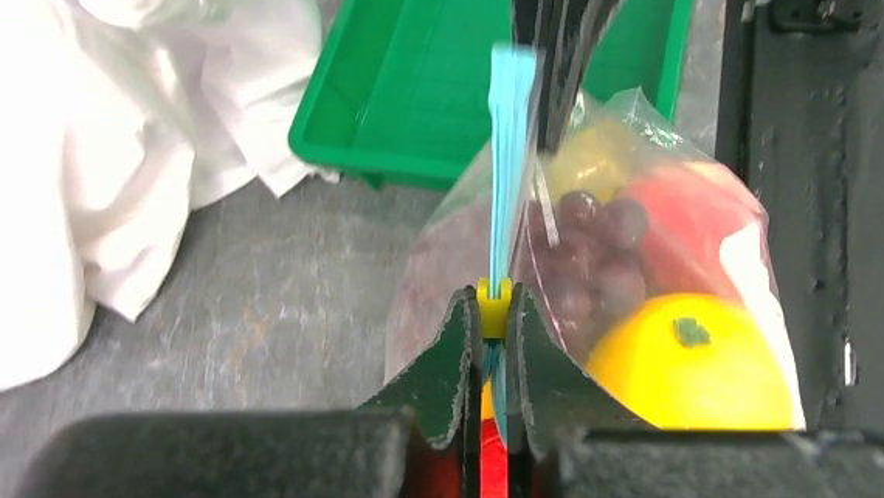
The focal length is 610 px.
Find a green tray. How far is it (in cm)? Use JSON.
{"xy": [391, 112], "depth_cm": 47.0}
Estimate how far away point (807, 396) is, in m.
0.344
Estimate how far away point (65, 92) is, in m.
0.331
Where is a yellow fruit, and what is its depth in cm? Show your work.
Location: (690, 363)
Edge pixels: (590, 360), (777, 363)
Size in the image = sqrt((777 - 590)^2 + (363 - 360)^2) = 187 px
Real size: about 6.3 cm
Distance = focal length * real size / size in the image = 610 * 6.3 / 187 = 20.6 cm
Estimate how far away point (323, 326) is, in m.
0.419
